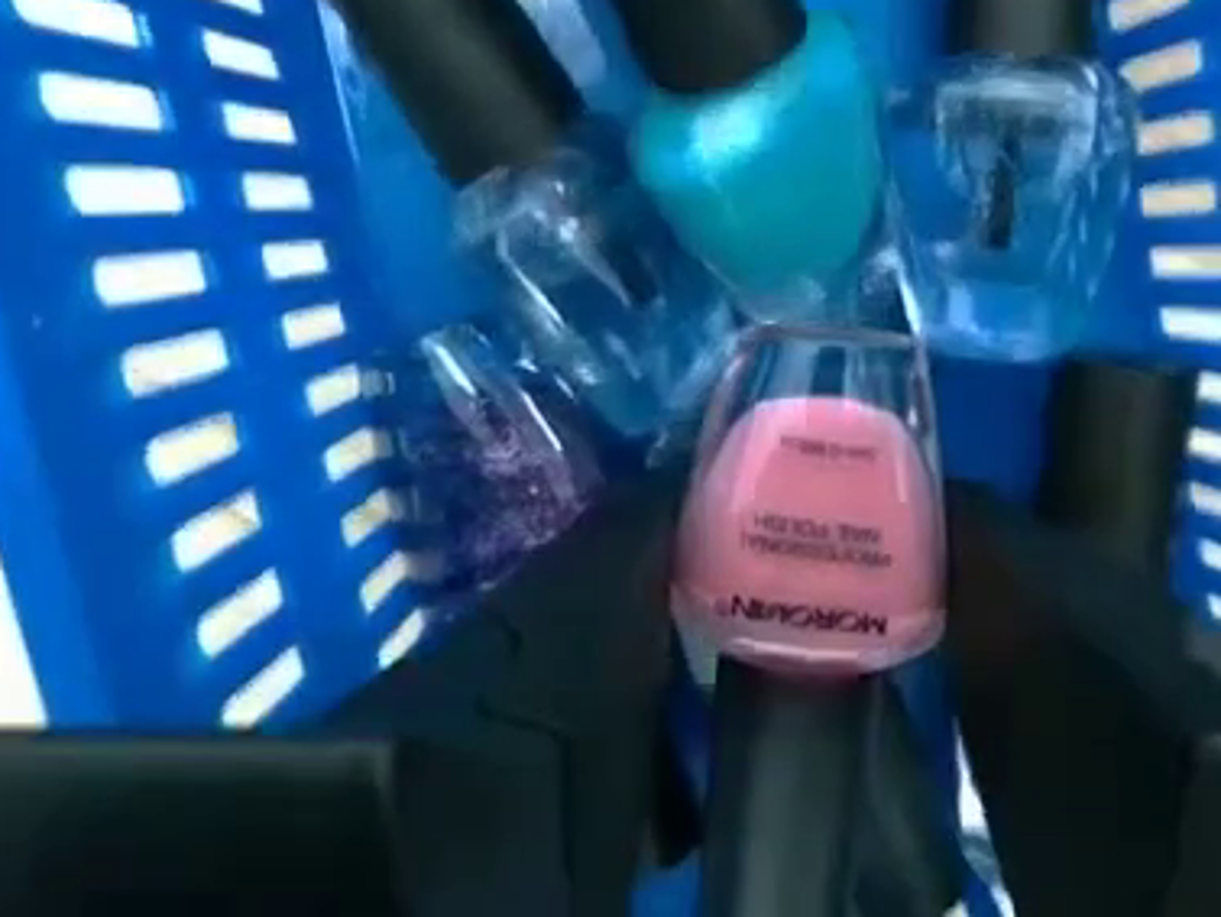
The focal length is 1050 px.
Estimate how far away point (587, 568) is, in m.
0.081
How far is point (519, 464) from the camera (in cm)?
11.6
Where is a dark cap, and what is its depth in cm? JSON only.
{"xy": [484, 89], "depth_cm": 10.0}
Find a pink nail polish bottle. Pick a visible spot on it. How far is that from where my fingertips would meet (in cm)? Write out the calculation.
Where the fingertips would meet: at (802, 516), depth ≈ 10.9 cm
Pink nail polish bottle: at (814, 533), depth ≈ 9.0 cm
Ahead = object depth − fingertip depth = 9.0 − 10.9 = -1.9 cm
Right of the fingertips ≈ -0.1 cm
Down from the fingertips ≈ -0.2 cm
Straight-line distance = √(ahead² + right² + down²) = √((-1.9)² + (-0.1)² + (-0.2)²) = 1.9 cm
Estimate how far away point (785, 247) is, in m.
0.103
